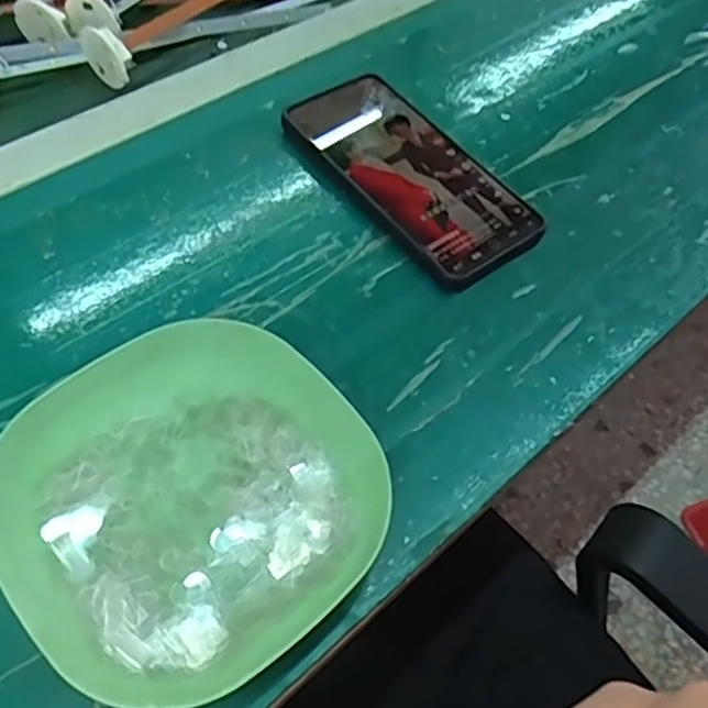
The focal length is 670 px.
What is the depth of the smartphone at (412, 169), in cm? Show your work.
Edge pixels: (317, 93), (502, 265)
True size parallel to the image plane ≈ 14.9 cm
Size in the image = sqrt((502 - 317)^2 + (265 - 93)^2) = 253 px
Distance = focal length * true size / size in the image = 670 * 14.9 / 253 = 39.5 cm
